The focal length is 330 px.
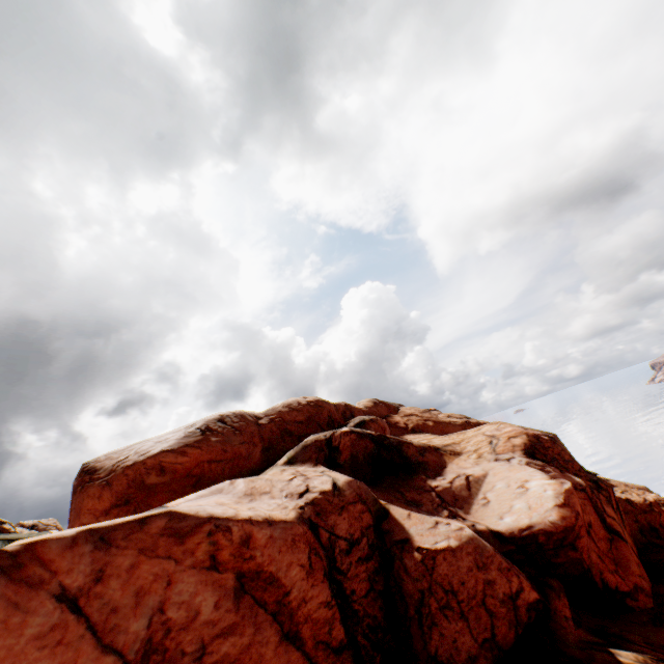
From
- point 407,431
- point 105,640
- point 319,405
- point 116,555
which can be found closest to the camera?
point 105,640

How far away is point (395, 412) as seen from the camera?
3938 centimetres

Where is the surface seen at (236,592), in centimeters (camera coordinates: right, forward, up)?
(-330, 1141, -896)

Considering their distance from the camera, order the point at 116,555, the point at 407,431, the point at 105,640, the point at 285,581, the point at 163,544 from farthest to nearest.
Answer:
1. the point at 407,431
2. the point at 285,581
3. the point at 163,544
4. the point at 116,555
5. the point at 105,640

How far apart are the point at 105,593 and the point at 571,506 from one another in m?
18.8

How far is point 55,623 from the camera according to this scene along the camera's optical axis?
27.2ft

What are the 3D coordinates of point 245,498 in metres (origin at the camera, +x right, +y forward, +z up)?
(-4.23, 16.22, -8.13)

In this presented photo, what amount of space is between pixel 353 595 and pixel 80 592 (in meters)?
9.53

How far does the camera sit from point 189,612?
10398mm

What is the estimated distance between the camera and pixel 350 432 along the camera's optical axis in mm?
22688

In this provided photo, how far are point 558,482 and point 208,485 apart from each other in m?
20.4

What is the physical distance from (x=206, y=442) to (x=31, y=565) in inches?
542

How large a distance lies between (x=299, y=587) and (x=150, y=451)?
1410 cm

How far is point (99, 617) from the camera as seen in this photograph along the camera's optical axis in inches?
353

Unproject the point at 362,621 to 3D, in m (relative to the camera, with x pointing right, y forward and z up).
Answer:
(1.20, 13.05, -11.40)

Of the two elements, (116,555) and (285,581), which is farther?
(285,581)

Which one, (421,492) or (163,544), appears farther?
(421,492)

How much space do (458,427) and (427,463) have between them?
656 inches

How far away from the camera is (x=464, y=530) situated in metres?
14.5

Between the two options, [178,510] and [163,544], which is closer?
[163,544]

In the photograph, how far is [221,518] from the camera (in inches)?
489

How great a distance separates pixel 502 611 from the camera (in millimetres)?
12539

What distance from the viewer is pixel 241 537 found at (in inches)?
476
